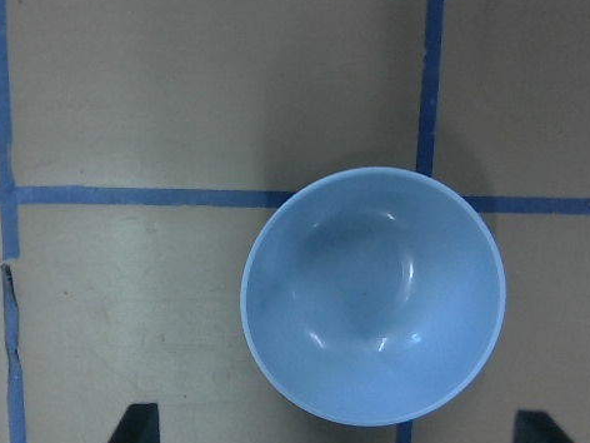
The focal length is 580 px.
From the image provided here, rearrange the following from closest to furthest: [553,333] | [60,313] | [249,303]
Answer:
[249,303] < [60,313] < [553,333]

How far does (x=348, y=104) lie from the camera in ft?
0.956

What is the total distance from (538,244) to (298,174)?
0.431 ft

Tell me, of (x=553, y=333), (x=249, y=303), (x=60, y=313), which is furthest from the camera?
(x=553, y=333)

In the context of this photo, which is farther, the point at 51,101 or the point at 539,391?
the point at 539,391

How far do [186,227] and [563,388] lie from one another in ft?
0.726

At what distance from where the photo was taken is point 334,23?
0.938 feet

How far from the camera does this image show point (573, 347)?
0.317 meters

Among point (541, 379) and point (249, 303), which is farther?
point (541, 379)

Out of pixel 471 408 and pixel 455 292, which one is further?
pixel 471 408

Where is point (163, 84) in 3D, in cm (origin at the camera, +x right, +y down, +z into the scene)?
(-6.5, -6.7, 28.3)

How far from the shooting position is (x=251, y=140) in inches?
11.42

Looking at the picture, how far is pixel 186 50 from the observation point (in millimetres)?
282

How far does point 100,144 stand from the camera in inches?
11.23

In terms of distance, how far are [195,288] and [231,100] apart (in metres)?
0.097

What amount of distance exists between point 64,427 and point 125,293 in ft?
0.266

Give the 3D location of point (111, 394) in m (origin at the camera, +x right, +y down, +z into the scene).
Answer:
(-0.098, 0.092, 0.303)

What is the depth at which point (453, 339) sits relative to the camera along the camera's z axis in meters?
0.297

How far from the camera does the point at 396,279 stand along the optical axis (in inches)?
12.16

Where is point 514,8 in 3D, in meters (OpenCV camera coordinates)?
(0.108, -0.105, 0.292)

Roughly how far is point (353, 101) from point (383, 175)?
4.5 centimetres

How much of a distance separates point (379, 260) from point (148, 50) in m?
0.158

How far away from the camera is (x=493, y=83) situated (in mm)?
296
